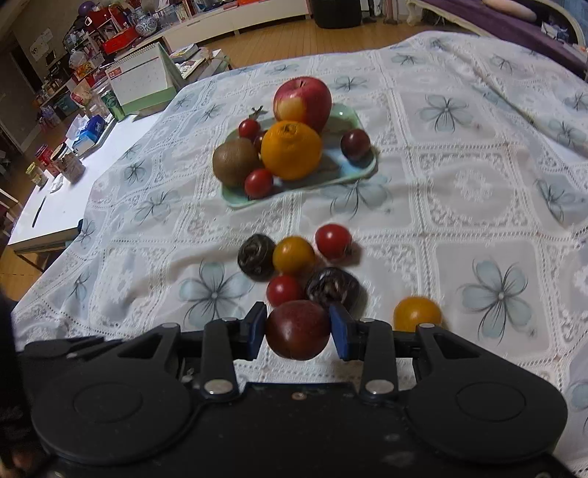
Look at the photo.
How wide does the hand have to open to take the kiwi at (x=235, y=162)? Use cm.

6 centimeters

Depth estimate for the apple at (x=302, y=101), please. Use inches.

11 inches

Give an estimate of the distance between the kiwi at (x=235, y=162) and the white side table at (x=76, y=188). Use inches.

31 inches

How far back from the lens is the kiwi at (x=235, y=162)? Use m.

0.30 meters

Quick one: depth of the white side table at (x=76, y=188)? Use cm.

69 centimeters

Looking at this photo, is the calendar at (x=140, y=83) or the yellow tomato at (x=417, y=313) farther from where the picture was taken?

the calendar

